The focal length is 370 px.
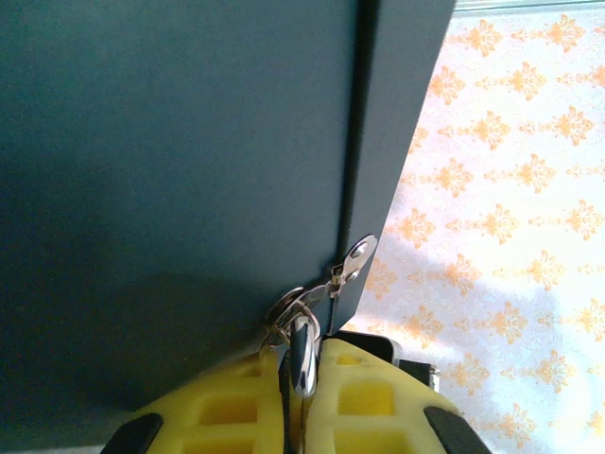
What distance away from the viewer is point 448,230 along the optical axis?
0.542 m

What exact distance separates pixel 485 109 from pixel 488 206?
0.485 ft

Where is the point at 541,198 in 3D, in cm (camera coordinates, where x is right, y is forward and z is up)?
(35.8, 54.2, 4.4)

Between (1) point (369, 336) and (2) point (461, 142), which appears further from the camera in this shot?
(2) point (461, 142)

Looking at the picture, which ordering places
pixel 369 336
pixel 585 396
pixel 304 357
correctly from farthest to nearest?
pixel 585 396
pixel 369 336
pixel 304 357

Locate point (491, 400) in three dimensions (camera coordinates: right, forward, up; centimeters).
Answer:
(27.2, 51.9, -24.3)

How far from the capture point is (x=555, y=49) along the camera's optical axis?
559 millimetres

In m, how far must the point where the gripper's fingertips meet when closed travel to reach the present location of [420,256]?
0.480

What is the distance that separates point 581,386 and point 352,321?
0.333m

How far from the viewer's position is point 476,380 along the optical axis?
1.713 ft

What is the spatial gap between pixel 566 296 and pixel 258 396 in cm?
60.7

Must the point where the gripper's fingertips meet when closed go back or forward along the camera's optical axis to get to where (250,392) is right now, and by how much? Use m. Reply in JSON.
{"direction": "back", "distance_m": 0.022}

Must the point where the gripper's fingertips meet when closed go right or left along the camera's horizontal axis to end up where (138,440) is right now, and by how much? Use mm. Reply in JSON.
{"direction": "left", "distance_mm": 25}

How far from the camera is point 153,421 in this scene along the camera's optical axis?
60 mm

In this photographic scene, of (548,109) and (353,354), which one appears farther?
(548,109)

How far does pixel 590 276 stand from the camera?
1.736ft

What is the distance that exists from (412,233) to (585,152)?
28.4 cm

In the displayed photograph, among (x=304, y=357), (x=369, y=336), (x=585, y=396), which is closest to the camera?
(x=304, y=357)

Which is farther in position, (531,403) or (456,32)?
(456,32)

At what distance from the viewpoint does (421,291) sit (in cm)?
53.6

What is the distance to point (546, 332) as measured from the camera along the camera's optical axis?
20.65 inches

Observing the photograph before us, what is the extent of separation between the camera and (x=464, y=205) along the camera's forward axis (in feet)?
1.786

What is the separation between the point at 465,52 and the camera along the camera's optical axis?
0.563 meters

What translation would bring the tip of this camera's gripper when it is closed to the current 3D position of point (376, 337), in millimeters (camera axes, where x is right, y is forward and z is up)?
(42, 108, -25)

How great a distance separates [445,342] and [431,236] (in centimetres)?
15.2

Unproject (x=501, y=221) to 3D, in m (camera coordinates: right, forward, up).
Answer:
(0.298, 0.541, 0.009)

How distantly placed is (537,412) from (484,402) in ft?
0.242
